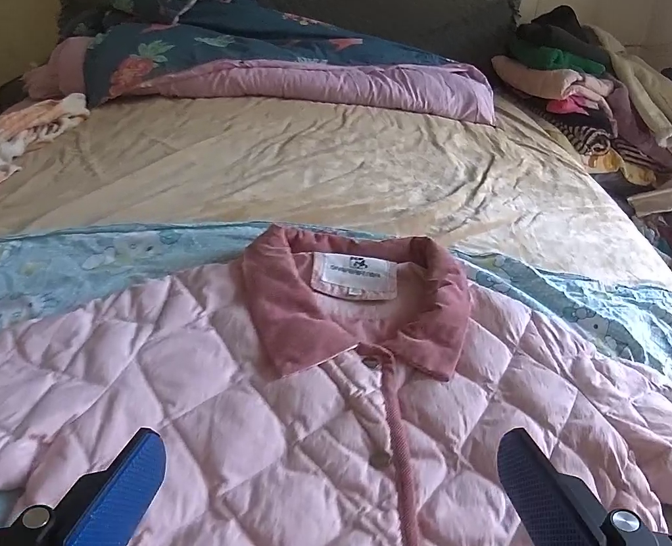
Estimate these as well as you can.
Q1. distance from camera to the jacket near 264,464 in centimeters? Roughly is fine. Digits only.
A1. 26

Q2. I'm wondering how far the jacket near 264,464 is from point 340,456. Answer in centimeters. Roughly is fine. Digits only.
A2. 6

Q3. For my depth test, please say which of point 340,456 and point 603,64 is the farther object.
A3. point 603,64

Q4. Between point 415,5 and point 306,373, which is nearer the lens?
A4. point 306,373

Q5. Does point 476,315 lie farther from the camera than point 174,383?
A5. Yes

